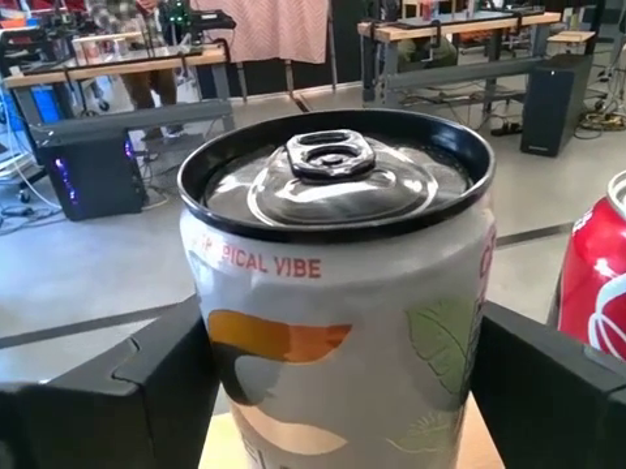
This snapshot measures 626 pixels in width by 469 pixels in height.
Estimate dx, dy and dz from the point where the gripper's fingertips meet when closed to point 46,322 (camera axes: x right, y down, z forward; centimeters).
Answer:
(-117.3, 36.5, 171.2)

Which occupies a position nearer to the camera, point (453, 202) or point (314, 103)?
point (453, 202)

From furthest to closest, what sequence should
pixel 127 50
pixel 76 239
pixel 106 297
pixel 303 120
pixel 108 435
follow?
1. pixel 127 50
2. pixel 76 239
3. pixel 106 297
4. pixel 303 120
5. pixel 108 435

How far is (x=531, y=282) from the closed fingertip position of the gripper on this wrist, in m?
1.992

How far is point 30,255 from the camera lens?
7.585 feet

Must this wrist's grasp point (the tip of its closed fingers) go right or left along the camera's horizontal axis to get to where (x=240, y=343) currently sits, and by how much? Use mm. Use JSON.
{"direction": "left", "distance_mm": 23}

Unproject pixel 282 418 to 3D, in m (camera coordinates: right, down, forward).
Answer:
(-0.006, 0.034, 0.078)

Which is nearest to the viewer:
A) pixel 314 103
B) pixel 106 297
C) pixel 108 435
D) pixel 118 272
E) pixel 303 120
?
pixel 108 435

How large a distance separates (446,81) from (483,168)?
334.7 centimetres

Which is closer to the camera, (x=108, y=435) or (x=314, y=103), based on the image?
(x=108, y=435)

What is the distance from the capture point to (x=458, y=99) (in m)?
3.464

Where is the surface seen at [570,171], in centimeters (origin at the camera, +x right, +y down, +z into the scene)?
(168.6, -41.4, 275.3)

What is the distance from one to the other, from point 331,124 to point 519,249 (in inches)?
86.97

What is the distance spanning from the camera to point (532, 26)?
3112mm

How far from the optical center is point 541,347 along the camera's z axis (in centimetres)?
7.4

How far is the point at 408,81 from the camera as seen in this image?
3016 millimetres

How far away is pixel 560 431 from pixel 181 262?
7.202ft

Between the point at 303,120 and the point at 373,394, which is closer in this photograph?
the point at 373,394

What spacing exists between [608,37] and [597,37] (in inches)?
17.63

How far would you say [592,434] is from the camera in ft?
0.201

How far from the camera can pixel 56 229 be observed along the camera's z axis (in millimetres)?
2541

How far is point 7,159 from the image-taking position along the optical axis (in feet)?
10.471

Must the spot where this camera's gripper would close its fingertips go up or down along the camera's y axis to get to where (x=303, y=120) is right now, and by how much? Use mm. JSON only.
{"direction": "up", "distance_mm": 45}

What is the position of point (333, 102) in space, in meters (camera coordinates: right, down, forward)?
(0.214, -1.402, 4.471)

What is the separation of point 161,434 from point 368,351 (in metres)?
0.035

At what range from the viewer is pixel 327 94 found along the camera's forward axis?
478.8 centimetres

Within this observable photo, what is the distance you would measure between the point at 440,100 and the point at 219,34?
181.1cm
